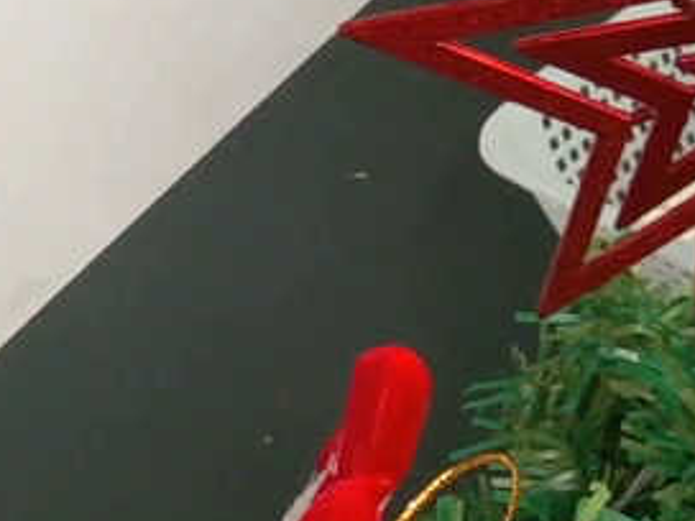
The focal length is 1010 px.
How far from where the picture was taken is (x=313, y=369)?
584 mm

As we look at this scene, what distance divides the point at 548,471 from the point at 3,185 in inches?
19.95

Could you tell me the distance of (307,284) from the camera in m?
0.637

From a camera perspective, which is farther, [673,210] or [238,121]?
[238,121]

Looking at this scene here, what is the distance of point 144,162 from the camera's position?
28.75 inches

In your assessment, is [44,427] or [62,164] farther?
[62,164]

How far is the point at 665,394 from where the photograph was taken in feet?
0.613

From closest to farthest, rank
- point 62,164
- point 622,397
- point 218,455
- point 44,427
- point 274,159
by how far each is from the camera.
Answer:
point 622,397, point 218,455, point 44,427, point 62,164, point 274,159

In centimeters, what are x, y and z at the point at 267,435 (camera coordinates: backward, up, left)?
(-55.7, -9.7, 4.5)

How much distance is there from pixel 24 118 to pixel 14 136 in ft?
0.045

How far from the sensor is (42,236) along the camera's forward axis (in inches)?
26.68

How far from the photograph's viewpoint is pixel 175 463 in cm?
55.9

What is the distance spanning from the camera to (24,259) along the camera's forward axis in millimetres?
671

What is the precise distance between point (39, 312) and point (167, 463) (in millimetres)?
188

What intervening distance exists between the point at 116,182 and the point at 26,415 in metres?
0.184

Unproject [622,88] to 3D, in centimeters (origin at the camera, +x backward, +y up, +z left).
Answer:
(-12.3, 2.1, -3.3)

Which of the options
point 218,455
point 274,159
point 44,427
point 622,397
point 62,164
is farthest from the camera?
point 274,159

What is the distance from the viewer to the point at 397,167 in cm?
70.1

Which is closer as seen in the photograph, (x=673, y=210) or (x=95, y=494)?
(x=673, y=210)

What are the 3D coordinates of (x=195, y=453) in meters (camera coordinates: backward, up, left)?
(-0.561, -0.108, 0.086)

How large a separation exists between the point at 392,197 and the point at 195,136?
178 mm

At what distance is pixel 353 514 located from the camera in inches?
3.28

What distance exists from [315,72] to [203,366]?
30.8 centimetres
